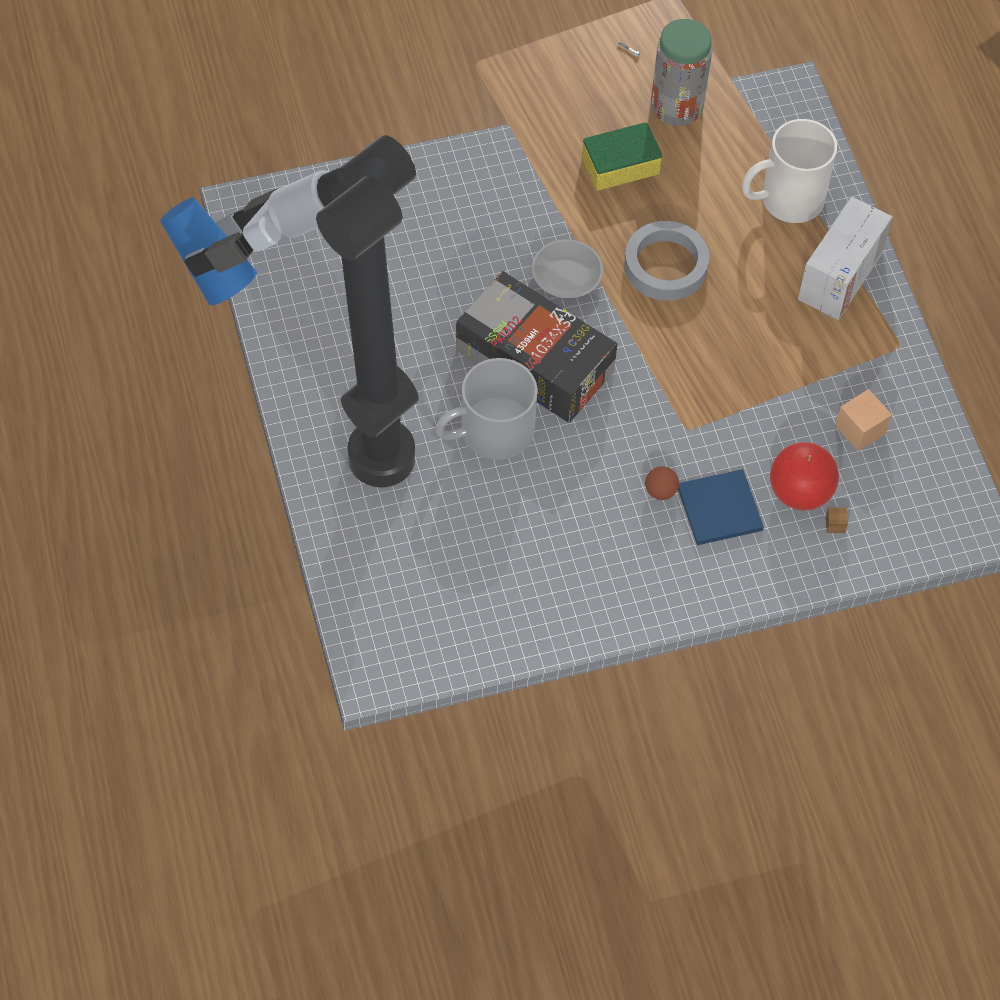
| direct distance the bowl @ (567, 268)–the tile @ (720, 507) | 0.4 m |
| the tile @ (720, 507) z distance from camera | 2.9 m |
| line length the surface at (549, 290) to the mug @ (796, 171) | 0.3 m |
